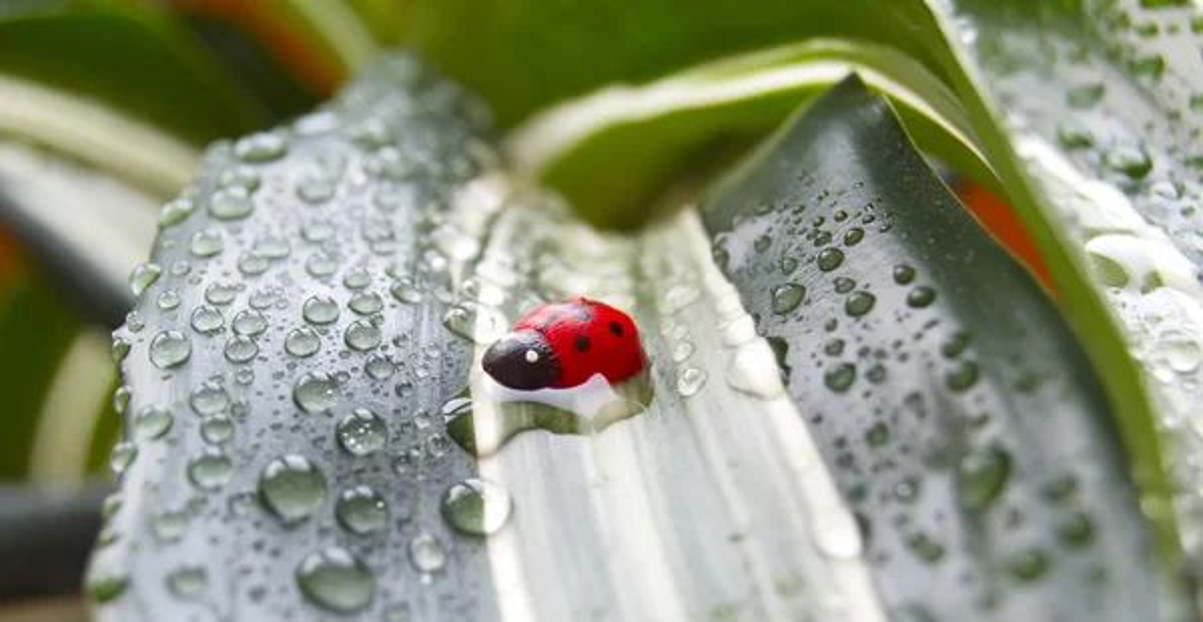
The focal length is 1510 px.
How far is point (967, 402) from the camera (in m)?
0.09
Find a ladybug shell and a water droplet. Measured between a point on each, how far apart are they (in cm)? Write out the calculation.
Ladybug shell: at (568, 346), depth ≈ 10.8 cm
Water droplet: at (335, 580), depth ≈ 9.3 cm
Gap in the image plane ≈ 2.0 cm
Depth gap = 10.8 - 9.3 = 1.5 cm
Straight-line distance = sqrt(gap in the image plane^2 + depth gap^2) = sqrt(2.0^2 + 1.5^2) = 2.5 cm
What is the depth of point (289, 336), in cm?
10.9
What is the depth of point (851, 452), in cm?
9.6
